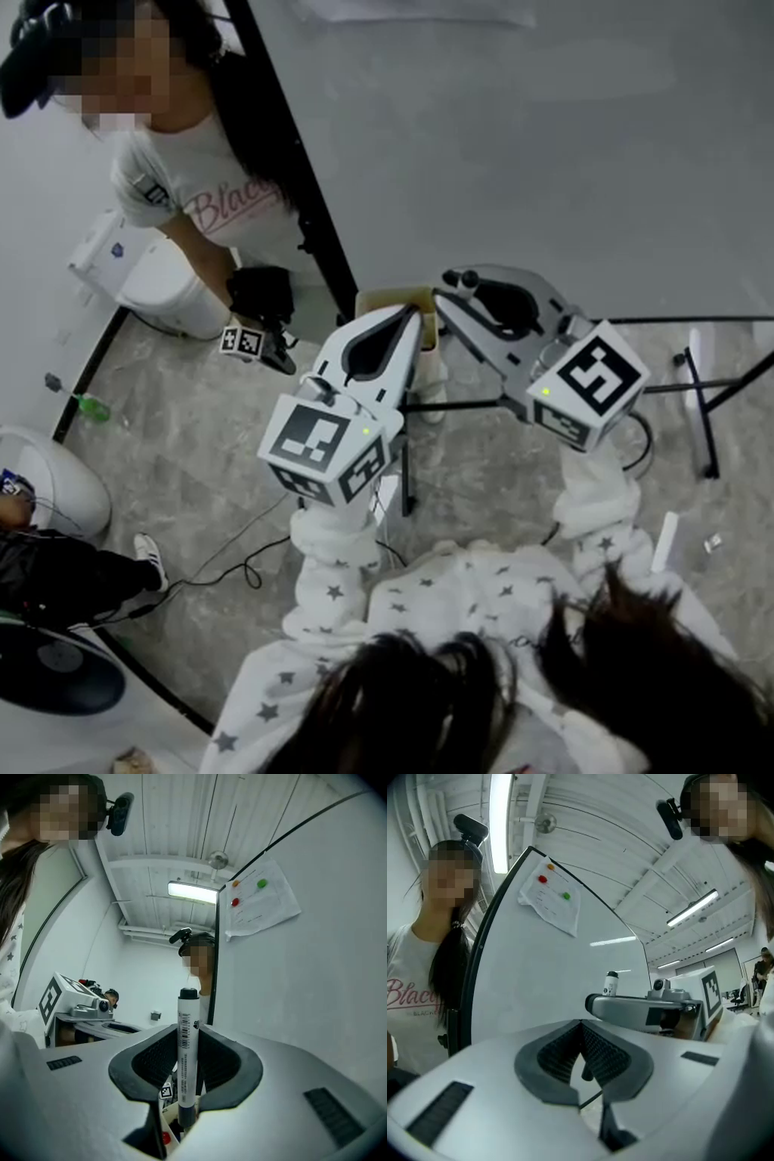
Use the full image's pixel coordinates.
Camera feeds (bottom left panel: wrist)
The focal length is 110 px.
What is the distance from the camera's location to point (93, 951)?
1.456 meters

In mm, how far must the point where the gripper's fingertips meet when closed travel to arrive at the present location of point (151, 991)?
2223

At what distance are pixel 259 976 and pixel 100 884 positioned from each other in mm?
2249

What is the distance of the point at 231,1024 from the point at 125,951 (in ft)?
8.718

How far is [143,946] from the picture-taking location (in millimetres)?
2400

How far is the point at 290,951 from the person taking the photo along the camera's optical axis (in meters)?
0.164

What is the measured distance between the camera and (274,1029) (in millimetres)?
148

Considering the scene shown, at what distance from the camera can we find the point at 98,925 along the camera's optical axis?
4.688 feet

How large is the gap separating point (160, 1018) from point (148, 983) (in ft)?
2.411

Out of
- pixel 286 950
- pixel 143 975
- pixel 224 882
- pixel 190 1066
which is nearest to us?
pixel 190 1066

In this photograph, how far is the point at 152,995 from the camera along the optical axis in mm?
2115

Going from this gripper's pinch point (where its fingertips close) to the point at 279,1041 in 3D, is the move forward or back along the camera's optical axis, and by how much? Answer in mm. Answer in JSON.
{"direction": "forward", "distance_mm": 27}

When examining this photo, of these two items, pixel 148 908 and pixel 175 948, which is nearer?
pixel 148 908

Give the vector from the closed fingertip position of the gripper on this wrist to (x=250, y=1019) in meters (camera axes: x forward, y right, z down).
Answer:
(0.084, 0.119, 0.045)

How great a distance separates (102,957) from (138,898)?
48.68 inches

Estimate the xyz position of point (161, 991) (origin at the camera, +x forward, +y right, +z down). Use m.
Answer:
(2.159, -0.627, 0.484)

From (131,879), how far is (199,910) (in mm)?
1272

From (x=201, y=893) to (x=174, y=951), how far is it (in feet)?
4.647

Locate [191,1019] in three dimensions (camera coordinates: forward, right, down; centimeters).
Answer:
(8.7, -0.1, 4.2)

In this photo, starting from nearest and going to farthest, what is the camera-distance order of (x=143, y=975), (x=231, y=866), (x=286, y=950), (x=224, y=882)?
(x=286, y=950) < (x=231, y=866) < (x=224, y=882) < (x=143, y=975)

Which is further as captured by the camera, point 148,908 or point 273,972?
point 148,908

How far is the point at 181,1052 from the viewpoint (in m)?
0.084

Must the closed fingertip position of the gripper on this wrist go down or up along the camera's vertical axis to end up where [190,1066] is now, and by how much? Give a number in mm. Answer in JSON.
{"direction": "down", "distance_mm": 37}

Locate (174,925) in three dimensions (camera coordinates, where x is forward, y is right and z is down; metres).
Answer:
(2.204, -0.385, -0.850)

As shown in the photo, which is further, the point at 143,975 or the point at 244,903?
the point at 143,975

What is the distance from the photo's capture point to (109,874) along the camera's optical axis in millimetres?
1140

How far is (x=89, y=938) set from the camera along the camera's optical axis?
4.294 feet
